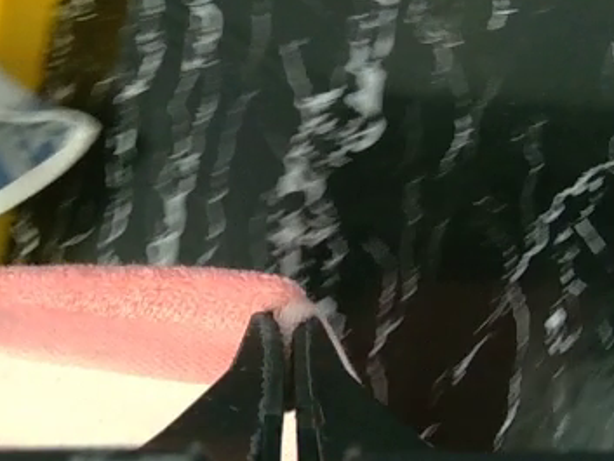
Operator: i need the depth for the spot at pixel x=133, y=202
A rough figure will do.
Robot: ~50 centimetres
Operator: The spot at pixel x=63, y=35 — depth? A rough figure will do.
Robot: ~55 centimetres
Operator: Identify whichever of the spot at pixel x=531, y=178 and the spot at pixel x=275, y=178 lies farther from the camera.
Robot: the spot at pixel x=275, y=178
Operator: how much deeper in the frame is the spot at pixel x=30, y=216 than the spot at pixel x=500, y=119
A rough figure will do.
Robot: ~20 centimetres
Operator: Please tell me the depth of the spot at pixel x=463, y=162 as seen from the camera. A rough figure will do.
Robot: ~37 centimetres
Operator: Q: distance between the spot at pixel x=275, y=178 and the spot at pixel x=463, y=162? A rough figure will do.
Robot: ~12 centimetres
